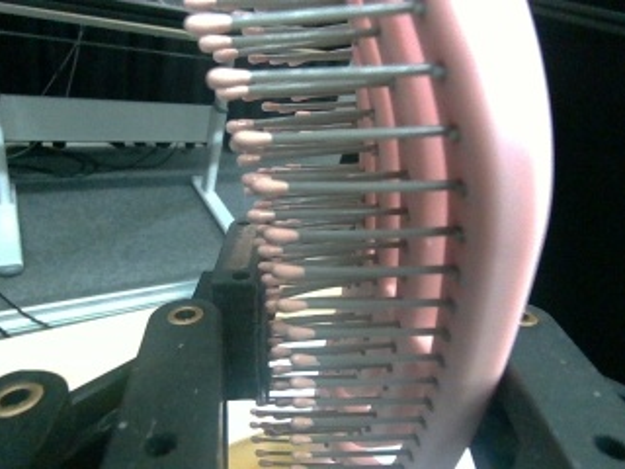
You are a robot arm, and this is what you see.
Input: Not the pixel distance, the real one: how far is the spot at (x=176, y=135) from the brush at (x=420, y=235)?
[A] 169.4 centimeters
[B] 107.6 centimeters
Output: [A]
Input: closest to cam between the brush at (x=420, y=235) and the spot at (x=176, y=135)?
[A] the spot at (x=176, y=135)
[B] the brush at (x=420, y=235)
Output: [B]
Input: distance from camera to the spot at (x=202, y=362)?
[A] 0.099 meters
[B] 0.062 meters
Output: [B]
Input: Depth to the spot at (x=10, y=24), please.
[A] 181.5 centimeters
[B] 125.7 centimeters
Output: [B]
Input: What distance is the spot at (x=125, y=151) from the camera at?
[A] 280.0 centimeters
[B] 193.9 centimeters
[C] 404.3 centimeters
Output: [B]
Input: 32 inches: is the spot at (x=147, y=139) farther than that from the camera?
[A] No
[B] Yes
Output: [B]
